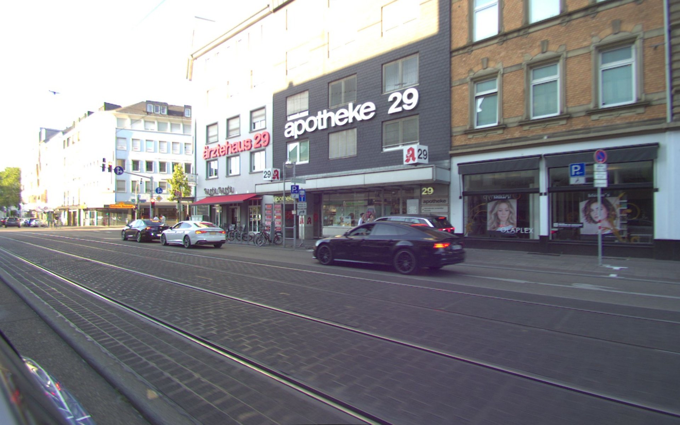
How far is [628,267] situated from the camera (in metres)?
10.6

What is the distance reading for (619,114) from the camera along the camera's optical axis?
40.7 feet

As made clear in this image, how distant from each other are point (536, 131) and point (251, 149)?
19391mm

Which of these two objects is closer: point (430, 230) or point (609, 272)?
point (430, 230)

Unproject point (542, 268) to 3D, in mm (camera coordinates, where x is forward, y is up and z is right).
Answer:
(10755, -1698, 6328)

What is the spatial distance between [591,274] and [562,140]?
5.92m

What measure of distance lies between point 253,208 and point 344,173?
950cm

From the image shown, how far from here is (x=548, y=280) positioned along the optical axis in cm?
872

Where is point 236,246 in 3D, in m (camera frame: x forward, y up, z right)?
(20.35, -1.96, -5.69)

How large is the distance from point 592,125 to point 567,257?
15.7ft

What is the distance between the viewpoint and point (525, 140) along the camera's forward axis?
47.0 feet

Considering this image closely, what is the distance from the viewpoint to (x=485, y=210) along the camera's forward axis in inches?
752

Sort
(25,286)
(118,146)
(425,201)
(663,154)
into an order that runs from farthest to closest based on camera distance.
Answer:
(118,146), (425,201), (663,154), (25,286)

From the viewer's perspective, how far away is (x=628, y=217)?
1349cm

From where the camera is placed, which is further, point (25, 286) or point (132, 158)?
point (132, 158)

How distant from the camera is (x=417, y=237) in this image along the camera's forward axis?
9074mm

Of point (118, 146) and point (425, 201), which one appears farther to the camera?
point (118, 146)

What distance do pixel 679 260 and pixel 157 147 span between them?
5852 cm

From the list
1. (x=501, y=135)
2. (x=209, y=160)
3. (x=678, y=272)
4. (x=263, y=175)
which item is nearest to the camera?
(x=678, y=272)

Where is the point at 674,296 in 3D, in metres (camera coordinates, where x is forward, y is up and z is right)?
(6.86, -1.61, 6.60)

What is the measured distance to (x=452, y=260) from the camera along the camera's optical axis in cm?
851

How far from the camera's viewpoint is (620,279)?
8.90m

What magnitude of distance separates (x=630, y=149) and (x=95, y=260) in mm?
18431
